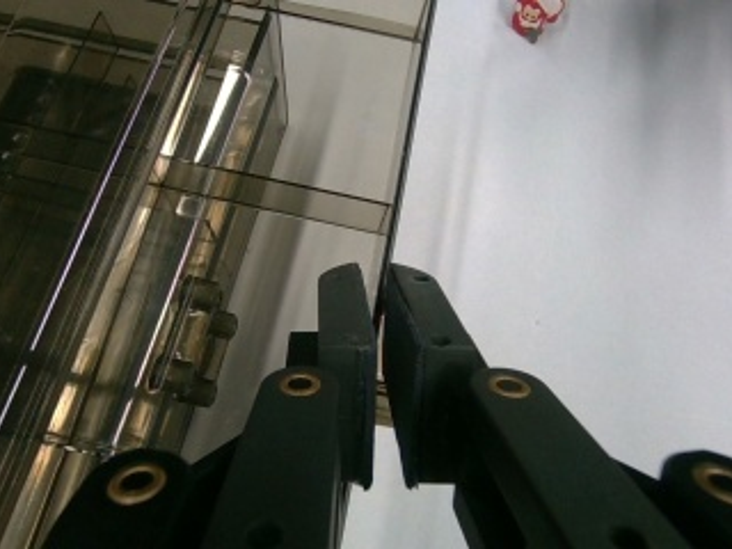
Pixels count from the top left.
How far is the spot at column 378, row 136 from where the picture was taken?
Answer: 23.9 centimeters
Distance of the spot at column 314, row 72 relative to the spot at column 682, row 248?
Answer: 19.3 centimeters
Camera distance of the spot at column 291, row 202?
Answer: 21.9 centimeters
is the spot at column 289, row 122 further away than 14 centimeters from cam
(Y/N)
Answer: Y
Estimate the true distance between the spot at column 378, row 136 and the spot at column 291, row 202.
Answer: 5.5 centimeters
